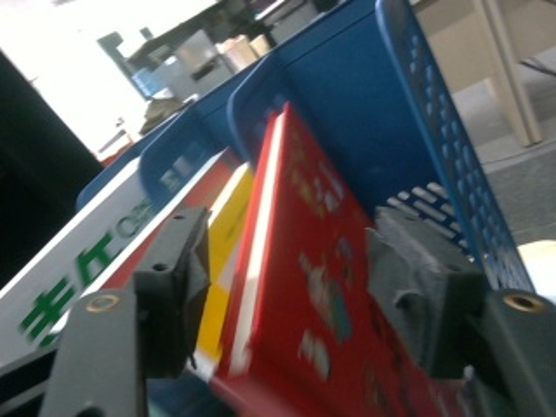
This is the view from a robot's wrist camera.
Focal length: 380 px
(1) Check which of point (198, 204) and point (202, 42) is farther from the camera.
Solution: point (202, 42)
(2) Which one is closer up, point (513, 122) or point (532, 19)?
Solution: point (532, 19)
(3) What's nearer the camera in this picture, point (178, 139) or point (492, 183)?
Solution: point (178, 139)
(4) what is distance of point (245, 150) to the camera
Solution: 0.20 meters
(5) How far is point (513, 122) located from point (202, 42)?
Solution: 4.08 meters
